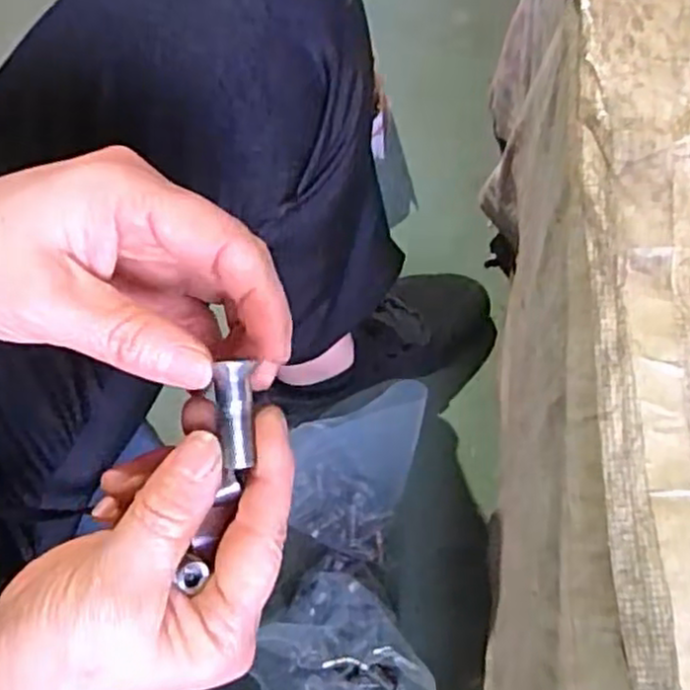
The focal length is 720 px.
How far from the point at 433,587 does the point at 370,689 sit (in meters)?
0.117

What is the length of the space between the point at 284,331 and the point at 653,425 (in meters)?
0.225

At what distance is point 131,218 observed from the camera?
21.5 cm

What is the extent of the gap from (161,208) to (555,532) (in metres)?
0.298

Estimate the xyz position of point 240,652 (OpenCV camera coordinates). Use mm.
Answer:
(-33, 97, 223)

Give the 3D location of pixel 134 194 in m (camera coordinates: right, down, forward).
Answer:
(-0.062, -0.044, 0.214)

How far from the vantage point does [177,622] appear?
215 millimetres

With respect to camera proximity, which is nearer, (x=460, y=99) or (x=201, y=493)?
(x=201, y=493)

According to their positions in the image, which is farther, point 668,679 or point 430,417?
point 430,417

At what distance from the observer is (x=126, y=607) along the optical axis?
0.207 meters

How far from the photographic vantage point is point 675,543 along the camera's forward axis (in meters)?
0.337

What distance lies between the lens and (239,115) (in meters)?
0.320

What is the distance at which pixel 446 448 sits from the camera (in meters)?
0.693

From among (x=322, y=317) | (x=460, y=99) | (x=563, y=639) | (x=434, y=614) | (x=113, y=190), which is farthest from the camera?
(x=460, y=99)

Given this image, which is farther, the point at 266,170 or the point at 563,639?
the point at 563,639

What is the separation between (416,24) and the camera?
2.602 ft

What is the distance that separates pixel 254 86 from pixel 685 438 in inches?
10.56

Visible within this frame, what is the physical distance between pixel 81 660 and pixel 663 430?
28.4 centimetres

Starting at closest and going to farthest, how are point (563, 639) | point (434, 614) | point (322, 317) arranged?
point (563, 639), point (322, 317), point (434, 614)

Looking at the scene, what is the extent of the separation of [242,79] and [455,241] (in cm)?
49.3

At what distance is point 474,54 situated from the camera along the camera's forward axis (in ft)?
2.576

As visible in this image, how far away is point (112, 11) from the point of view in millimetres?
314

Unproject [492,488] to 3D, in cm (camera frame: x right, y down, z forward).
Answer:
(13.4, 13.1, 64.5)
